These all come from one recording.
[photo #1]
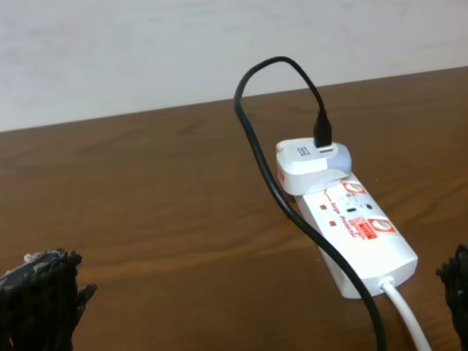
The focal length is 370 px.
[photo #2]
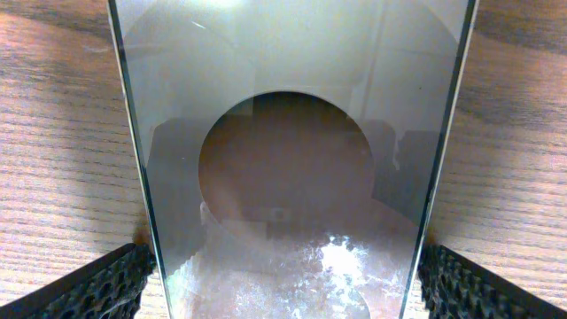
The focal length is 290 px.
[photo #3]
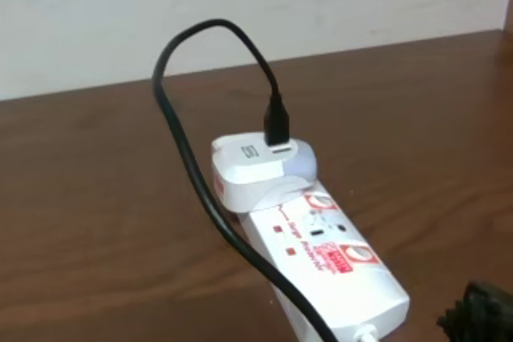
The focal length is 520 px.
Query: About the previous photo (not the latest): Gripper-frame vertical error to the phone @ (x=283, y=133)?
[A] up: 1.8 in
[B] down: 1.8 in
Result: [A] up: 1.8 in
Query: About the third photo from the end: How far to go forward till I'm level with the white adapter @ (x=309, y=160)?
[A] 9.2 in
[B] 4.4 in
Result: [A] 9.2 in
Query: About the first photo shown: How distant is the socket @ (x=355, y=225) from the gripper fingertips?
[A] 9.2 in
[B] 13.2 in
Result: [A] 9.2 in
